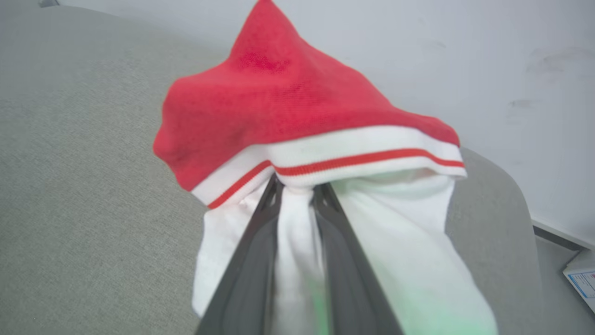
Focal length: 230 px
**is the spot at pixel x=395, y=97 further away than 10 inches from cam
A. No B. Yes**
B. Yes

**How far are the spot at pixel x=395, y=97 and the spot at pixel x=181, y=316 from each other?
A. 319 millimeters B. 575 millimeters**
B. 575 millimeters

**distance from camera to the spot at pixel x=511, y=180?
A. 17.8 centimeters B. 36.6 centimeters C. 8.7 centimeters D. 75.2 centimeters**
B. 36.6 centimeters

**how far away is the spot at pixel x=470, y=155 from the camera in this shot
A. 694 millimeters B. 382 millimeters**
B. 382 millimeters

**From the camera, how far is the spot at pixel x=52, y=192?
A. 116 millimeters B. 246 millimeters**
B. 246 millimeters

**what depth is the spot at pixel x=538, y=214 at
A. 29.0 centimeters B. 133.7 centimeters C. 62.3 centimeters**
C. 62.3 centimeters

